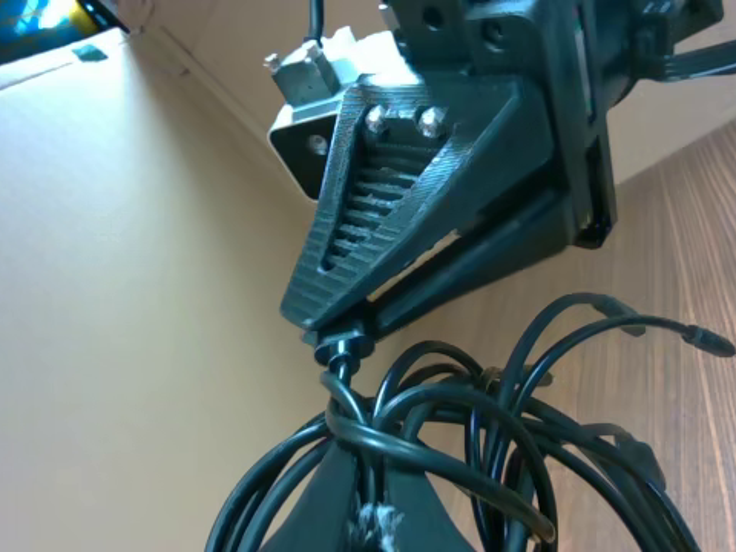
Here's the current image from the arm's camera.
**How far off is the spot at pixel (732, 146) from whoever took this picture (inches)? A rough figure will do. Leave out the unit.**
25

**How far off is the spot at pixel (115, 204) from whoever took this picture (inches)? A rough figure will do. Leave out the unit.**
29

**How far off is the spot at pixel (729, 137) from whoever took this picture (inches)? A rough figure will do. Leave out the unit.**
26

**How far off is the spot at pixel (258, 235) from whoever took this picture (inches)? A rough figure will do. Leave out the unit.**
34

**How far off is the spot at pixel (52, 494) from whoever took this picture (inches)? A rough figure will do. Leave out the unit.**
21

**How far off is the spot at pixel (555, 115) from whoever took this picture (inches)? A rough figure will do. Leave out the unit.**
5

